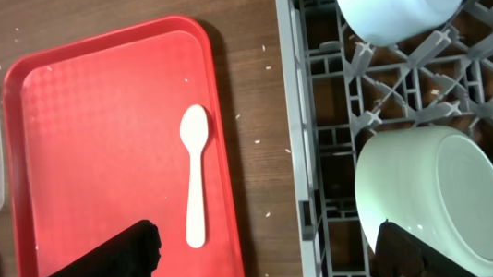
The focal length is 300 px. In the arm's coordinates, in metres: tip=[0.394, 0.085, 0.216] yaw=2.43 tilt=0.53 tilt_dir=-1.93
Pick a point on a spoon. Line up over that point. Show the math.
Spoon: at (193, 123)
Going straight down, the gripper lands at: (300, 185)
Error right in the image ≈ -0.129 m
Error up in the image ≈ 0.053 m
Image right, in the arm's axes = (cos(yaw), sin(yaw)) = (cos(2.43), sin(2.43)) = (-0.757, 0.653)
Image up, in the arm's axes = (-sin(yaw), cos(yaw)) = (-0.653, -0.757)
Move = error right × image right + error up × image up = -0.129 × (-0.757, 0.653) + 0.053 × (-0.653, -0.757) = (0.063, -0.124) m
Goal = tip + move = (0.394, 0.085) + (0.063, -0.124) = (0.457, -0.039) m
Length of the move = √(0.063² + (-0.124)²) = 0.139 m
Lined up already (within 0.02 m)? 0.139 ≥ 0.02, so no
